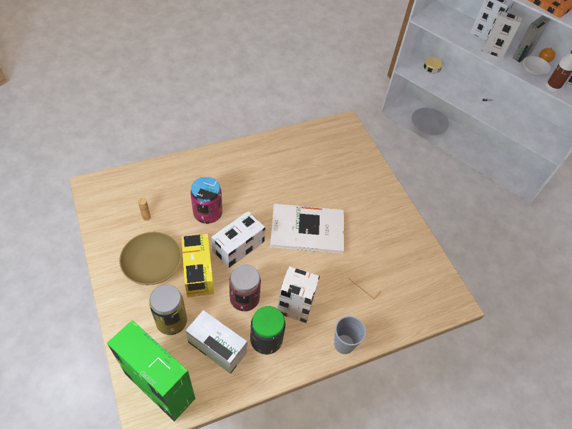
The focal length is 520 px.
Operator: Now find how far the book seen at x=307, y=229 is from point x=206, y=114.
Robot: about 4.5 feet
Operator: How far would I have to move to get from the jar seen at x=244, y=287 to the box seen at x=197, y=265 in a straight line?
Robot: about 0.5 feet
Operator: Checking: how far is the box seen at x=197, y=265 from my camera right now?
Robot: about 4.1 feet
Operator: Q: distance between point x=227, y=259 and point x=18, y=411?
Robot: about 3.4 feet
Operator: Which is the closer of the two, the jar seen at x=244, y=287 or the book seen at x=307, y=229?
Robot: the jar
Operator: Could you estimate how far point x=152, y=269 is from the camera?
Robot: about 4.3 feet
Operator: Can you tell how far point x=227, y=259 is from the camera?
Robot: about 4.3 feet
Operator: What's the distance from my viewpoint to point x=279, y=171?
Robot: about 5.0 feet
